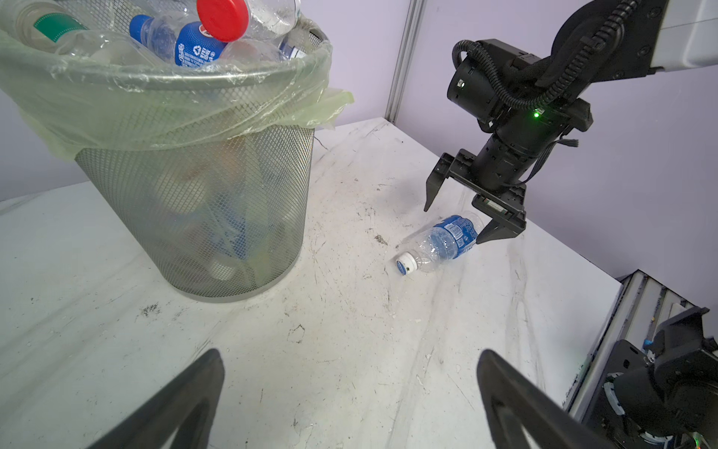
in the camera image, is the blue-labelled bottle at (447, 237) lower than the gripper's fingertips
No.

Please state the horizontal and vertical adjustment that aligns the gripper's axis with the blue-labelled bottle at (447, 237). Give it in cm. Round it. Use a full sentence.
The alignment correction needed for the blue-labelled bottle at (447, 237) in the gripper frame is 16 cm right and 12 cm down.

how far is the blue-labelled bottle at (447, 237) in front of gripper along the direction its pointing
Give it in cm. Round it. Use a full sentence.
The axial distance from the jaws to the blue-labelled bottle at (447, 237) is 30 cm.

